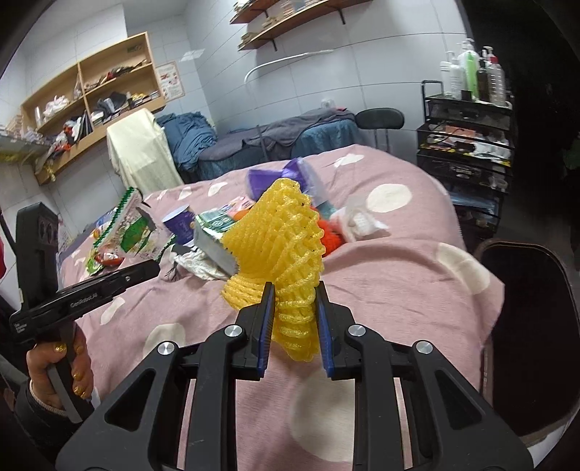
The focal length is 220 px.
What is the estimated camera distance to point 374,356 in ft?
0.201

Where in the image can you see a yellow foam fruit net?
(281, 246)

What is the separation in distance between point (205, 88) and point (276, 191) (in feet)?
10.639

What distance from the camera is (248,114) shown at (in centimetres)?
211.7

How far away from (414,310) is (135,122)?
200.1 centimetres

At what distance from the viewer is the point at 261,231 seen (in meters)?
0.121

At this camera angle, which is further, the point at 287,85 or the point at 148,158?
the point at 287,85

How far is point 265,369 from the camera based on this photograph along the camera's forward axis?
2.58 inches

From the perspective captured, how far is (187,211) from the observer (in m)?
0.369

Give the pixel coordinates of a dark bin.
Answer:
(526, 326)

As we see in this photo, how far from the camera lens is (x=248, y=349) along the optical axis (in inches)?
2.73

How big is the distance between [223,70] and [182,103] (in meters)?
0.839

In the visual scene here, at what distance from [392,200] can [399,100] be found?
1.156m

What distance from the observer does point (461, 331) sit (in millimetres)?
129

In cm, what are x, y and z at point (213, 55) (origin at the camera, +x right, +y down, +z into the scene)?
(-96.4, -213.1, 189.9)

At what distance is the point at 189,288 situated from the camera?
0.260 metres

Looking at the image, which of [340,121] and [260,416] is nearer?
[260,416]

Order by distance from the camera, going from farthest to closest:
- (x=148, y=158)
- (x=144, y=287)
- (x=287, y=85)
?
1. (x=287, y=85)
2. (x=148, y=158)
3. (x=144, y=287)

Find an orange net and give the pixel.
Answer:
(332, 239)

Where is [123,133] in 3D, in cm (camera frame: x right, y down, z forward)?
(-133.8, -79.1, 122.8)

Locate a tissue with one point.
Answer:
[357, 221]
